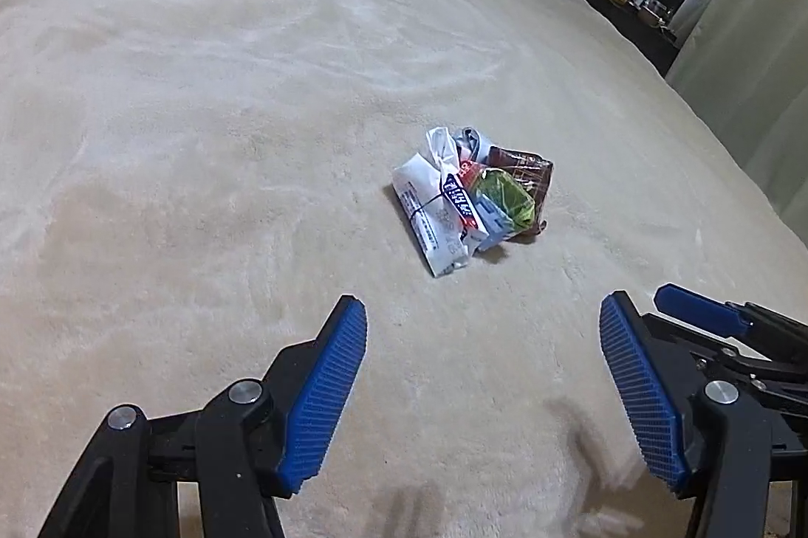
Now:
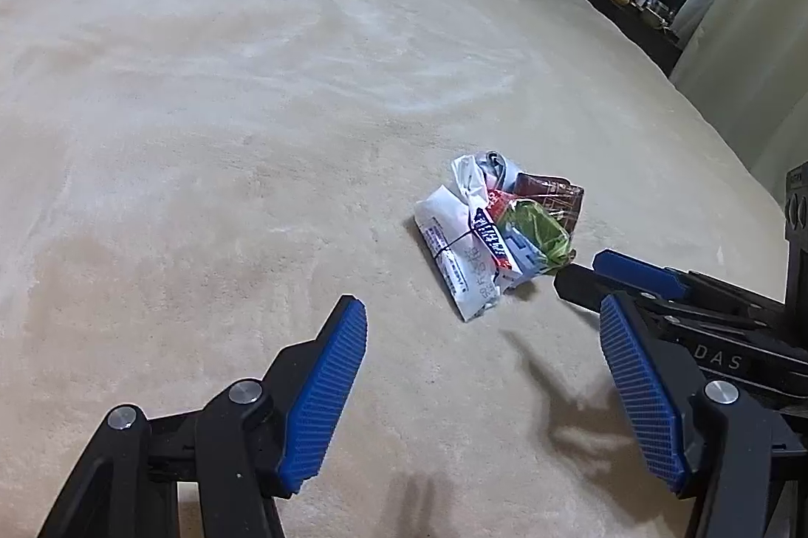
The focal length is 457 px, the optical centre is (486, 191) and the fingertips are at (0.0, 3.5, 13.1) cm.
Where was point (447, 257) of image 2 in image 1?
[420, 218]
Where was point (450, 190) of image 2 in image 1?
[425, 157]
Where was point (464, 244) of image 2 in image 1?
[435, 206]
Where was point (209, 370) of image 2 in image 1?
[199, 299]
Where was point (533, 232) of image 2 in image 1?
[501, 198]
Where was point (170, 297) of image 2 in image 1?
[169, 236]
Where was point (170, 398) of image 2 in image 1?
[163, 319]
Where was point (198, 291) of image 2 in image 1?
[194, 233]
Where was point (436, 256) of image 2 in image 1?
[411, 217]
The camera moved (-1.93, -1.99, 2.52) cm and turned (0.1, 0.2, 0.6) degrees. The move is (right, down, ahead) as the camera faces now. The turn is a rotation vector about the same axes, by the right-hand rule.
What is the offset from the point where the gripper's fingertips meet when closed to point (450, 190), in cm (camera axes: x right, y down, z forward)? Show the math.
In image 1: (425, 157)
Lens distortion: small
Without the rotation = (425, 157) rotated by (-0.1, -0.2, -0.6) degrees = (423, 158)
Shift in y = 158 - 190 = -32 px
Pixels from centre = 158 - 191 = -33 px
Depth = (focal length × move down - pixels from centre × move ahead) / shift = (457 × (-1.99) - (-33) × 2.52) / (-32) = (-909.43 - (-83.16)) / (-32) = -826.27 / (-32) = 25.8 cm
Right of the camera = (x - centre x) × depth / focal length = (450 - 486) × 25.8 / 457 = -2.0 cm
Down from the camera = (y - centre y) × depth / focal length = (190 - 191) × 25.8 / 457 = -0.1 cm
Offset = (right, down, depth) - fingertips = (-2.0, -0.1, 25.8) - (0.0, 3.5, 13.1) = (-2.0, -3.6, 12.7) cm
Between the fingers? no
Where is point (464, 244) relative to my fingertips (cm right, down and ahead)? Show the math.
In image 1: (435, 206)
Lens distortion: small
Without the rotation = (435, 206) rotated by (-0.1, -0.2, -0.6) degrees = (434, 207)
Shift in y = 207 - 244 = -37 px
Pixels from centre = 207 - 191 = 16 px
Depth = (focal length × move down - pixels from centre × move ahead) / shift = (457 × (-1.99) - 16 × 2.52) / (-37) = (-909.43 - 40.32) / (-37) = -949.75 / (-37) = 25.7 cm
Right of the camera = (x - centre x) × depth / focal length = (464 - 486) × 25.7 / 457 = -1.2 cm
Down from the camera = (y - centre y) × depth / focal length = (244 - 191) × 25.7 / 457 = 3.0 cm
Offset = (right, down, depth) - fingertips = (-1.2, 3.0, 25.7) - (0.0, 3.5, 13.1) = (-1.2, -0.5, 12.6) cm
Between the fingers? no
